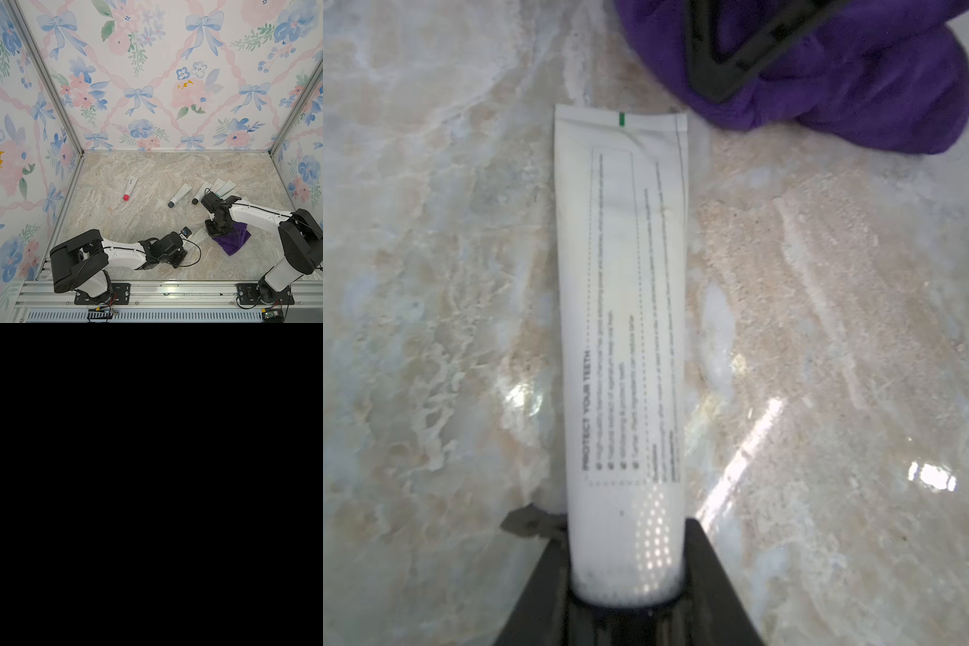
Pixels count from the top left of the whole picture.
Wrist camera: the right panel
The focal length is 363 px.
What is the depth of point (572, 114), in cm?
13.0
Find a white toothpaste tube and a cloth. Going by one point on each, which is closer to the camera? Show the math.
White toothpaste tube: at (624, 313), depth: about 10.7 cm
Cloth: at (847, 73), depth: about 13.1 cm
Depths: 10.7 < 13.1
Closer: white toothpaste tube
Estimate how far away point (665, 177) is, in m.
0.13
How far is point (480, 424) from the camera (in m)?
0.10
